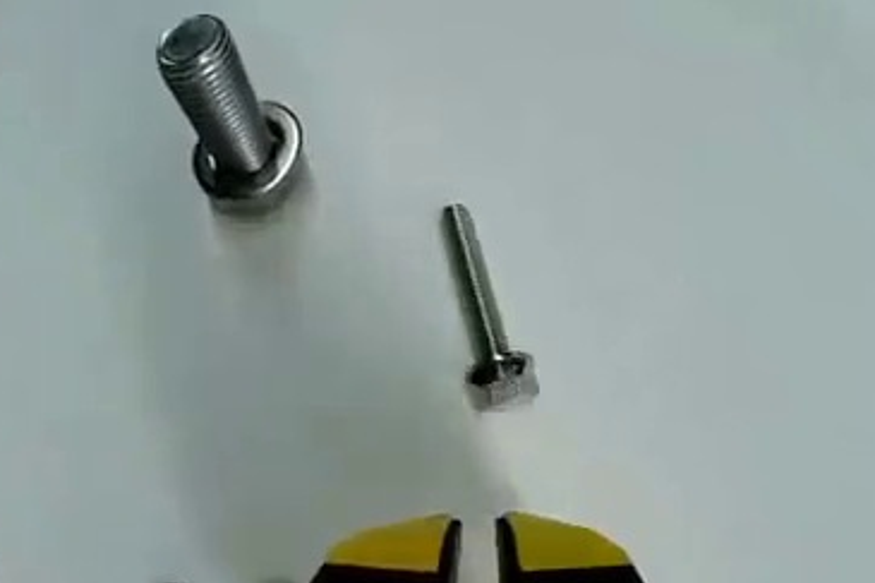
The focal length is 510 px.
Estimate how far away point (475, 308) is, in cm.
14.6
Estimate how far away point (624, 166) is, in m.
0.17
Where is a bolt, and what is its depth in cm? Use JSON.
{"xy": [502, 380], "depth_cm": 13.8}
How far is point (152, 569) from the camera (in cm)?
11.7
